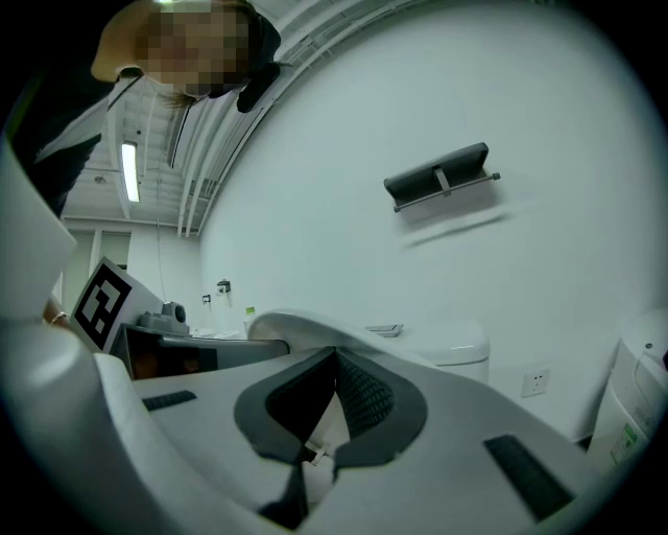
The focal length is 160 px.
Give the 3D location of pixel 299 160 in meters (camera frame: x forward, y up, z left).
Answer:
(0.756, 0.601, 0.201)

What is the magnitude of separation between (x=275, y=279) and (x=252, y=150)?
4.487ft

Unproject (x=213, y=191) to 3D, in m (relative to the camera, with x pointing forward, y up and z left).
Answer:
(1.899, 1.182, 1.852)

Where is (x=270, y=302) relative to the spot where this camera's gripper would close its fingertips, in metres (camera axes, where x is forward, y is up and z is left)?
(0.774, -0.140, 0.374)

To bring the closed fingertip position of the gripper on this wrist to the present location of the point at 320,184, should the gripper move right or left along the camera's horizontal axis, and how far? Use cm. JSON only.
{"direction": "left", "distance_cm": 5.8}

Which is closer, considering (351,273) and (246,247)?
(351,273)

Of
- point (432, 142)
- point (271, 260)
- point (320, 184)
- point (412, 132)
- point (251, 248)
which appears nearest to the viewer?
point (432, 142)

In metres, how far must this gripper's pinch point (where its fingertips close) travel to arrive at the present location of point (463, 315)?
0.418

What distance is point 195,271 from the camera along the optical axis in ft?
8.764

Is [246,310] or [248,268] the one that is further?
[248,268]

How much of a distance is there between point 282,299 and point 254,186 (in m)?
0.947

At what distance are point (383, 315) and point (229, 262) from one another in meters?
1.536

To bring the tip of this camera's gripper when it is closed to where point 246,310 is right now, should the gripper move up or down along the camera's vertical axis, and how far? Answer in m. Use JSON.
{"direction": "down", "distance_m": 0.086}

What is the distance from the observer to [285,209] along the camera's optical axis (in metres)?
0.806

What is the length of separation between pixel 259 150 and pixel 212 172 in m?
1.138

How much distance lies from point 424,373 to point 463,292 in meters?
0.402

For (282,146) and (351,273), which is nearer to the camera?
(351,273)

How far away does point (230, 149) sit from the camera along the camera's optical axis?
1.393 m

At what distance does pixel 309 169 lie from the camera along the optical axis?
2.297 feet

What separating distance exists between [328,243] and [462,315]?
0.507 meters

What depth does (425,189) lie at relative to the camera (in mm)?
395

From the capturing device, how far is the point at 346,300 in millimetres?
563

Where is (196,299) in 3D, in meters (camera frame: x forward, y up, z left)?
(2.578, -0.603, 2.827)

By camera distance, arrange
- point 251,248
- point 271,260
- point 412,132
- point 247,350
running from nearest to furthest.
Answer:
point 247,350
point 412,132
point 271,260
point 251,248

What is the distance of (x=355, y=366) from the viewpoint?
78 mm

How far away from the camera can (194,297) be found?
8.383 ft

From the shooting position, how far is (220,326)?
1688 millimetres
